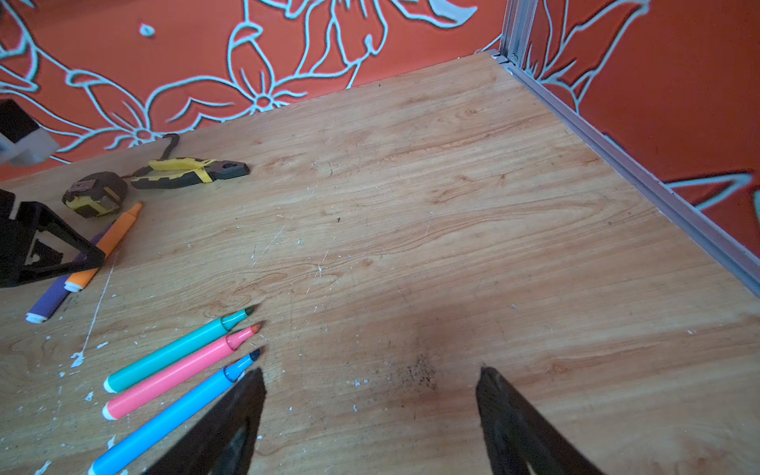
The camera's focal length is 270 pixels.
Suppose a radar at the camera lens pinged once. Would the echo off the pink pen at pixel (209, 355) arrive after the echo off the orange pen at pixel (112, 238)? no
Seen from the wrist camera, if the green pen at pixel (128, 377) were carried over to a box held by the gripper, which way would the green pen at pixel (128, 377) move, right or left? right
A crop window starts centred on the image; to bring it closer to the green pen at pixel (128, 377), should it slide left or right? left
Taking the top-left corner as the origin, which would have the maximum y pixel coordinate, the orange pen at pixel (112, 238) or the pink pen at pixel (209, 355)? the pink pen
With a left-right mirroring error, which side of the gripper would the orange pen at pixel (112, 238) show up on in the camera image, left or right? right
For a time-of-flight sensor at the lens, would the green pen at pixel (128, 377) or the orange pen at pixel (112, 238) return its echo earlier? Answer the orange pen at pixel (112, 238) or the green pen at pixel (128, 377). the green pen
